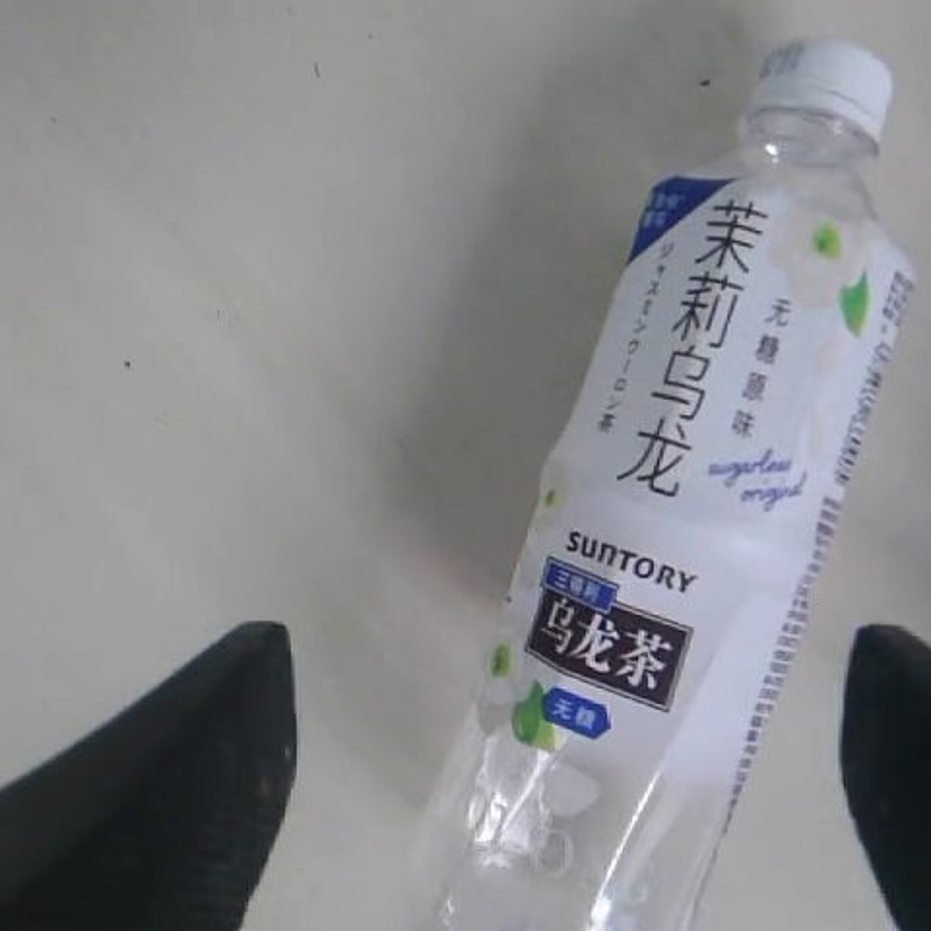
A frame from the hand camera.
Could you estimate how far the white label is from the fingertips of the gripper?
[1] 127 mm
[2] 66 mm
[2] 66 mm

